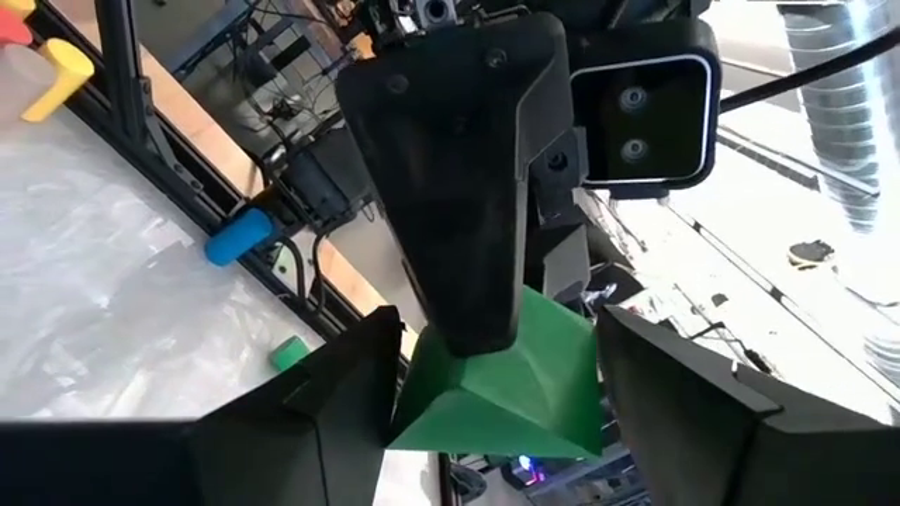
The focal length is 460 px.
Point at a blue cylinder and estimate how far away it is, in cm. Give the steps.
Pixel: (248, 231)
Edges: (207, 258), (268, 217)
Apparent span = √((268 − 207)² + (258 − 217)²) = 73 px
Physical span ≈ 6.9 cm
Depth = focal length × physical span ÷ apparent span = 460 × 6.9 ÷ 73 = 43.5 cm
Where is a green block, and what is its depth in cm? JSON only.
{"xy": [504, 402], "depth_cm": 8.2}
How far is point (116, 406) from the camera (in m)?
0.287
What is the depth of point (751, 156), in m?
3.226
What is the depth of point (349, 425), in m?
0.070
